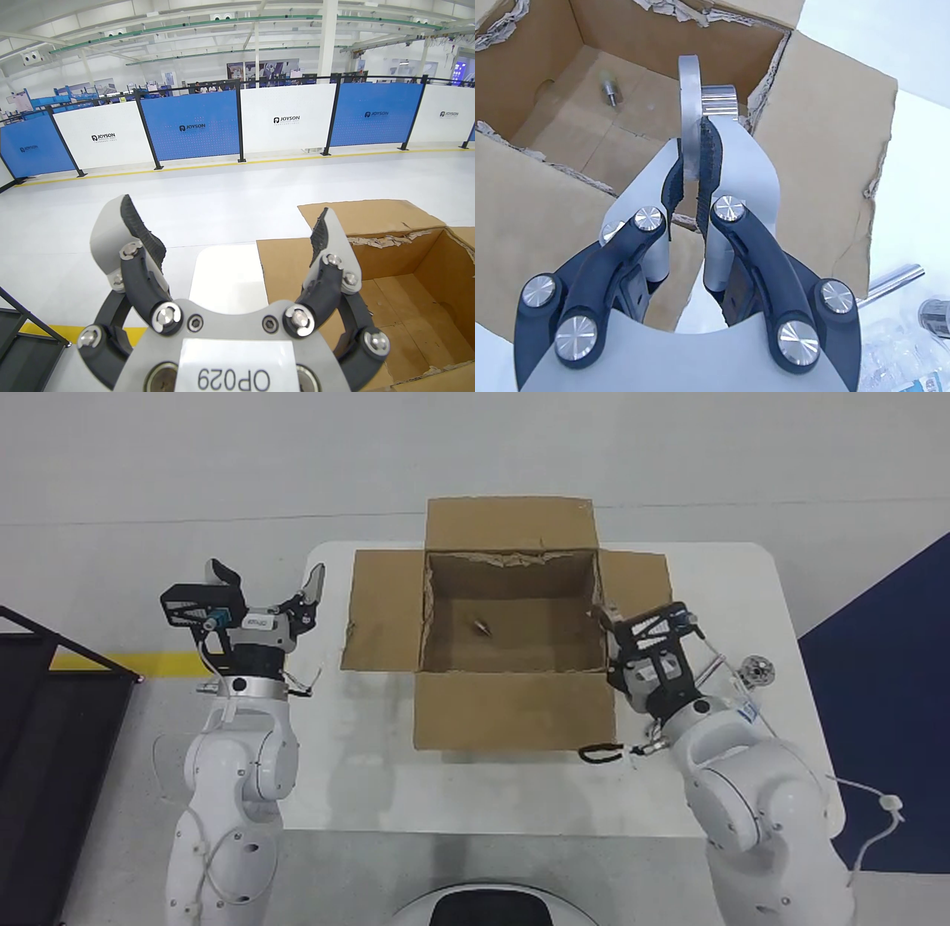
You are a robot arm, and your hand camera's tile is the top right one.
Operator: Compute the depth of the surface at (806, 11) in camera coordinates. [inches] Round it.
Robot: It's roughly 52 in from the lens.
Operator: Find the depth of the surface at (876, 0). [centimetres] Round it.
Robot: Maybe 140 cm.
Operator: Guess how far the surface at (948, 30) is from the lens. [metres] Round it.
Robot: Depth: 1.39 m.
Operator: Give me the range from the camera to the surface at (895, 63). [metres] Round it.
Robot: It's 1.29 m away.
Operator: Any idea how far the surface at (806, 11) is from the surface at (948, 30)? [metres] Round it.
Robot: Estimated: 0.77 m.
